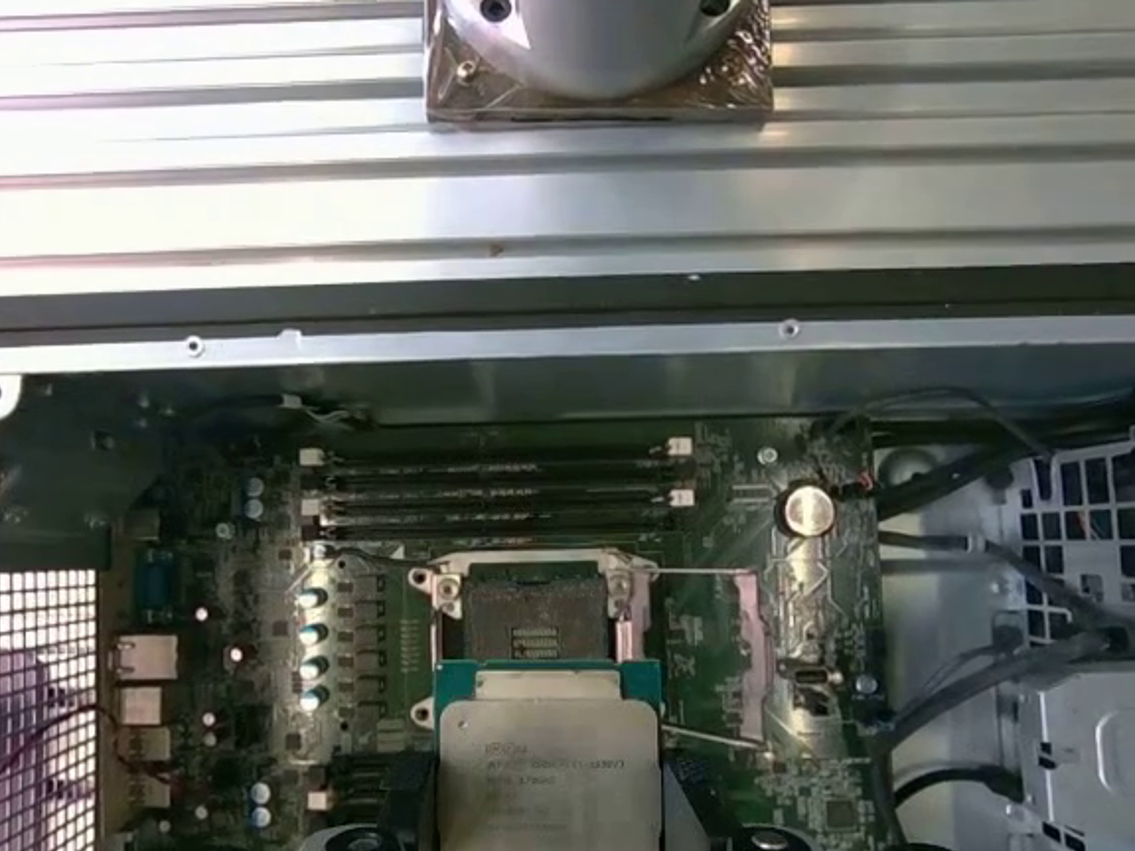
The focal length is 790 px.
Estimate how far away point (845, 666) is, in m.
0.319
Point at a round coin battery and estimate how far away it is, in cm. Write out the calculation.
Position in the image: (808, 510)
Edge pixels: (774, 510), (835, 510)
Size in the image = 835 - 774 = 61 px
Physical size ≈ 2.4 cm
Distance = focal length × physical size / size in the image = 790 × 2.4 / 61 = 31.1 cm
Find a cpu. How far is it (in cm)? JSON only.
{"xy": [543, 798], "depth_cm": 15.1}
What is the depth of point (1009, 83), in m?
0.352
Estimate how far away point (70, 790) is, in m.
0.268
